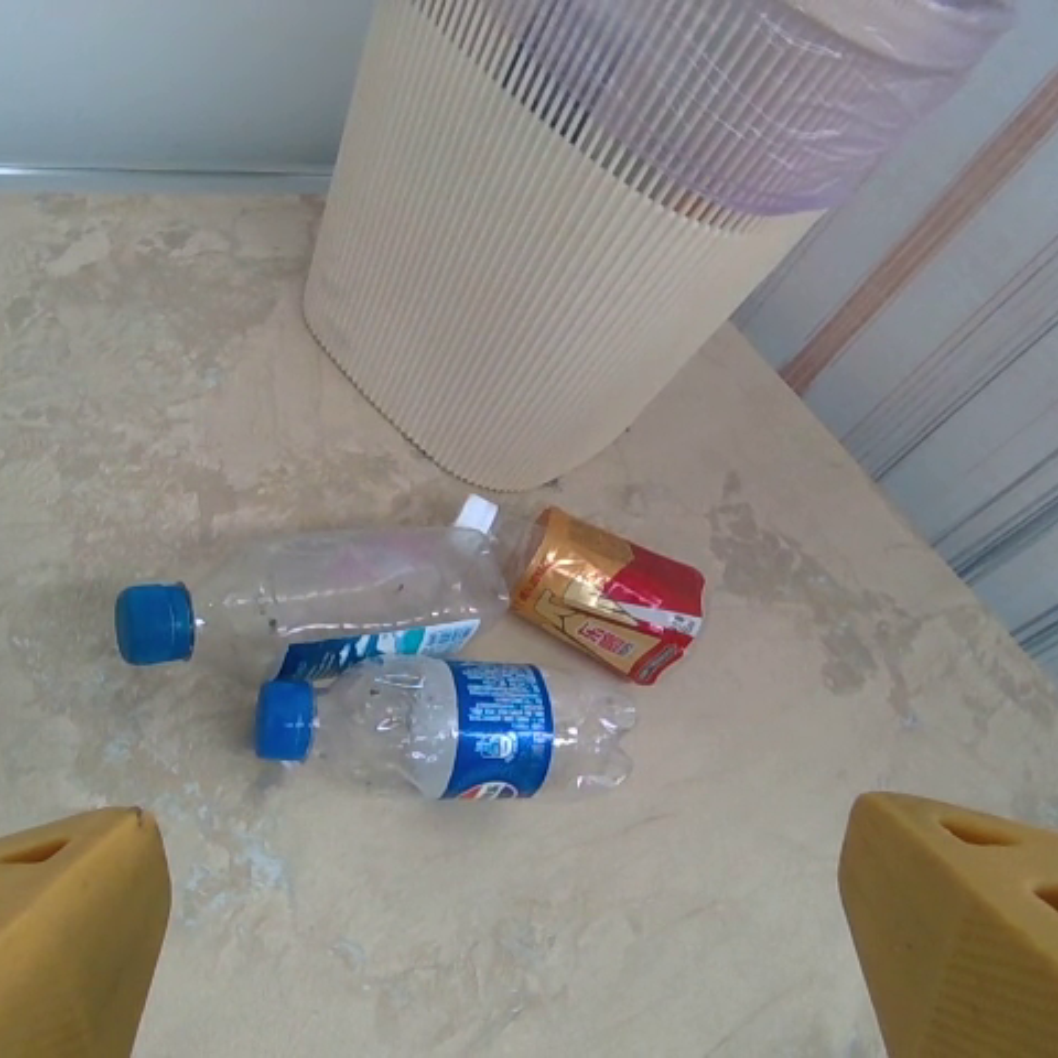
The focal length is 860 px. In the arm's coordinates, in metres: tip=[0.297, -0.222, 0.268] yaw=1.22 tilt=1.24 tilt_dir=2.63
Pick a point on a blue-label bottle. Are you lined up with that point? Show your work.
Blue-label bottle: pixel (466, 735)
Spot straight below the gripper: below the image
Error right in the image ≈ 0.076 m
Error up in the image ≈ 0.127 m
Image right, in the arm's axes = (cos(yaw), sin(yaw)) = (cos(1.22), sin(1.22)) = (0.344, 0.939)
Image up, in the arm's axes = (-sin(yaw), cos(yaw)) = (-0.939, 0.344)
Move = error right × image right + error up × image up = 0.076 × (0.344, 0.939) + 0.127 × (-0.939, 0.344) = (-0.093, 0.115) m
Target = tip + move = (0.297, -0.222) + (-0.093, 0.115) = (0.204, -0.107) m
Distance to move = √((-0.093)² + 0.115²) = 0.148 m
Lined up (within 0.02 m)? 0.148 ≥ 0.02, so no
